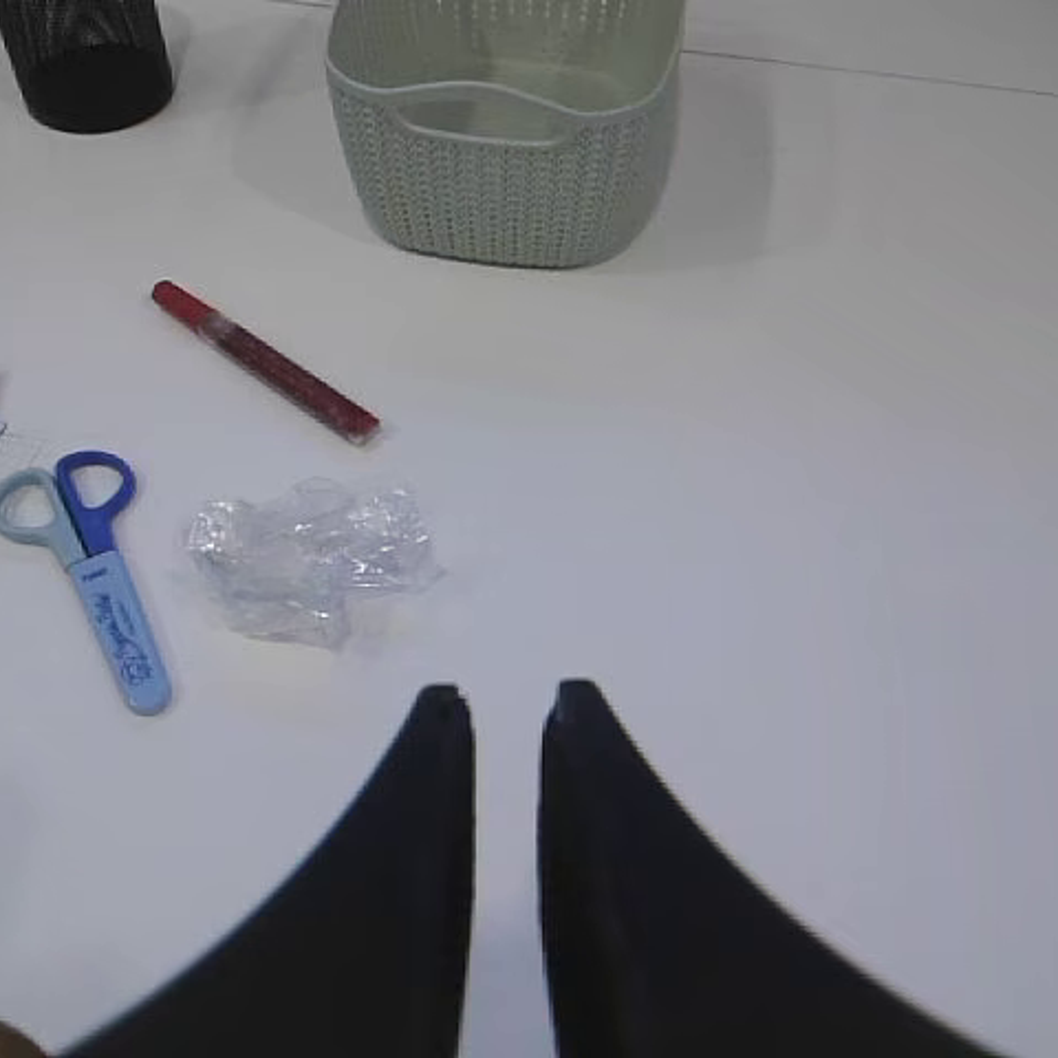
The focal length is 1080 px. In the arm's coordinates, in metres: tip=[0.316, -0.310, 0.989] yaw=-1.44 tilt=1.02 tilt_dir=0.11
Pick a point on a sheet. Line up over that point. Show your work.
Sheet: at (311, 556)
Spot straight below the gripper: (454, 1023)
Offset right in the image ≈ -0.056 m
Offset up in the image ≈ 0.163 m
Image right, in the arm's axes = (cos(yaw), sin(yaw)) = (cos(-1.44), sin(-1.44)) = (0.130, -0.991)
Image up, in the arm's axes = (-sin(yaw), cos(yaw)) = (0.991, 0.130)
Move = offset right · image right + offset up · image up = -0.056 · (0.130, -0.991) + 0.163 · (0.991, 0.130) = (0.154, 0.077) m
Target = tip + move = (0.316, -0.310) + (0.154, 0.077) = (0.470, -0.233) m
Distance to move = √(0.154² + 0.077²) = 0.172 m
Lined up before moving (within 0.02 m)? 0.172 ≥ 0.02, so no
